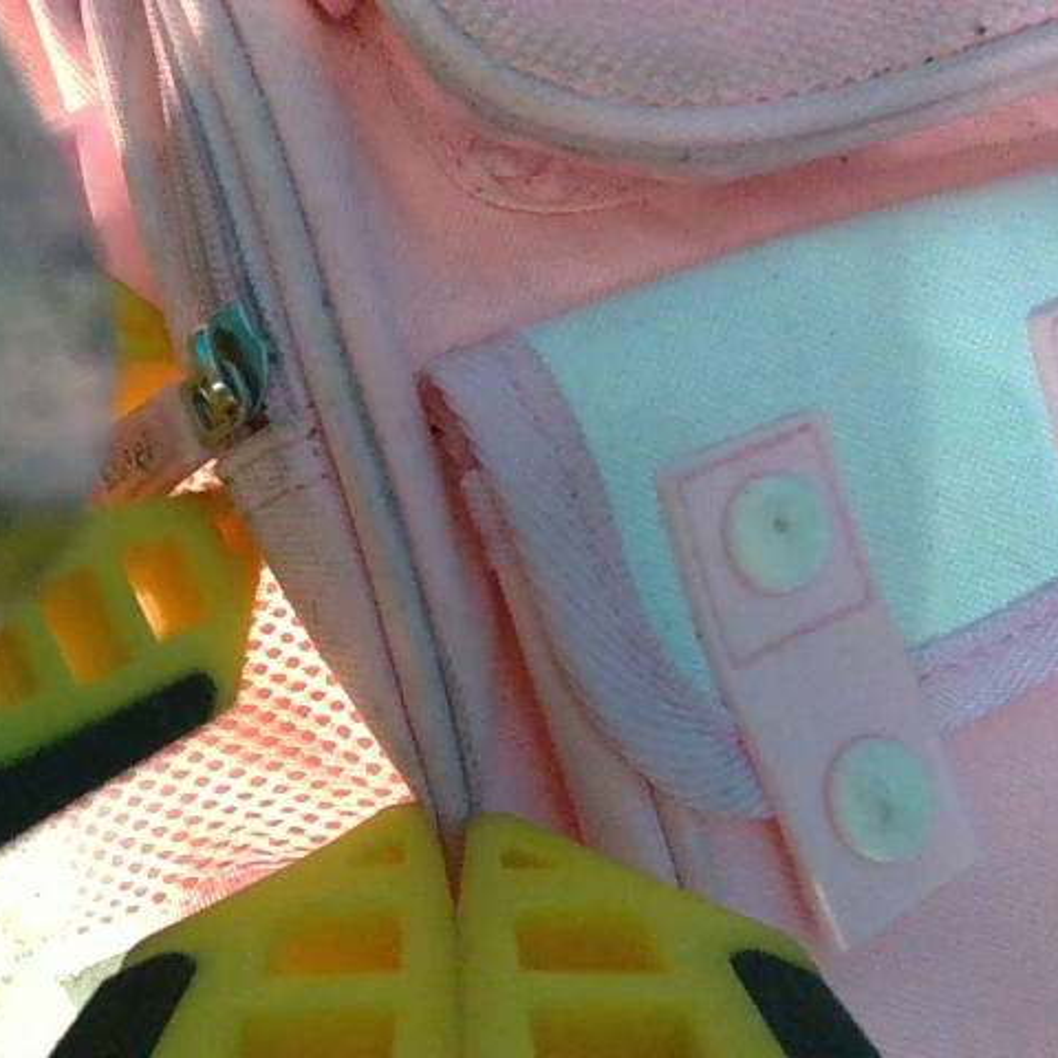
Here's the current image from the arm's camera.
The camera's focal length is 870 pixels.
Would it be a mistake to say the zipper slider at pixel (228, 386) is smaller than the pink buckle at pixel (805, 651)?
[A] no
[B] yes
A
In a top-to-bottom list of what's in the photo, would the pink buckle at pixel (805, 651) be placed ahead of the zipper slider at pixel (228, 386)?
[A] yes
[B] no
B
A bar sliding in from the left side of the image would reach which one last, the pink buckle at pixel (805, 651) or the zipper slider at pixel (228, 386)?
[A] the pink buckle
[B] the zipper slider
A
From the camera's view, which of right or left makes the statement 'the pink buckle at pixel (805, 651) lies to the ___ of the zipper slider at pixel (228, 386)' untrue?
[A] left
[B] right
A
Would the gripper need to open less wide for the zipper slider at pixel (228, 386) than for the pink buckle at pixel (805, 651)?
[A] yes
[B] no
A
